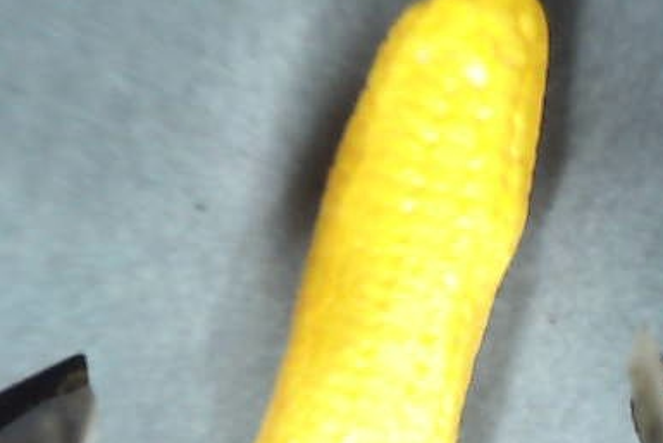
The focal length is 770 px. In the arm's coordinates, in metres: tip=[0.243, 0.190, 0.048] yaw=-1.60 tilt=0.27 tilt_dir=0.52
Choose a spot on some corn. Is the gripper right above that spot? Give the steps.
Corn: at (400, 316)
Going straight down, the gripper lands at: (373, 366)
Gap right in the image: about 0.005 m
Gap up in the image: about 0.009 m
Image right, in the arm's axes = (cos(yaw), sin(yaw)) = (cos(-1.60), sin(-1.60)) = (-0.029, -1.000)
Image up, in the arm's axes = (-sin(yaw), cos(yaw)) = (1.000, -0.029)
Move = gap right * image right + gap up * image up = 0.005 * (-0.029, -1.000) + 0.009 * (1.000, -0.029) = (0.009, -0.005) m
New position = tip + move = (0.243, 0.190) + (0.009, -0.005) = (0.252, 0.185) m
Distance to move = sqrt(0.009^2 + (-0.005)^2) = 0.010 m
Lined up (within 0.02 m)? 0.010 < 0.02, so yes
